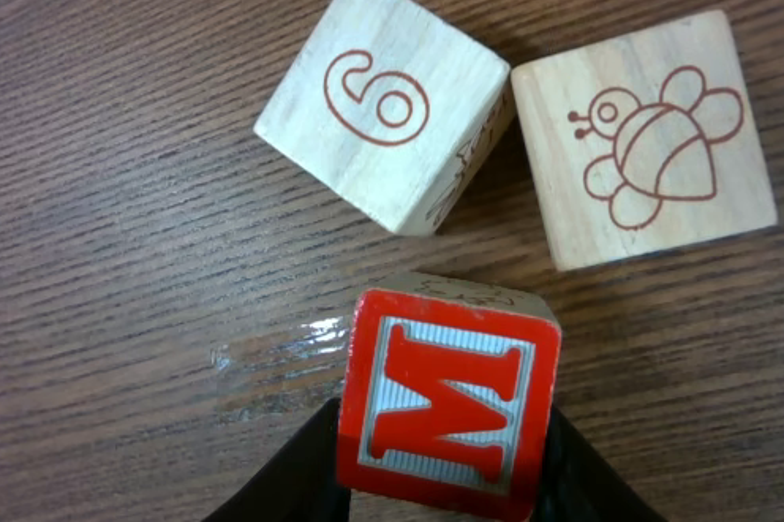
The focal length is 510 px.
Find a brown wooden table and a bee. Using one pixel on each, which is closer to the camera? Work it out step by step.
Brown wooden table: pixel (98, 271), depth ≈ 12.2 cm
Bee: pixel (645, 141), depth ≈ 7.0 cm
Depths: 7.0 < 12.2
Closer: bee
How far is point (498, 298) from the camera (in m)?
0.09
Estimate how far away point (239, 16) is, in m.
0.12
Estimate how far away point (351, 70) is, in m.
0.08
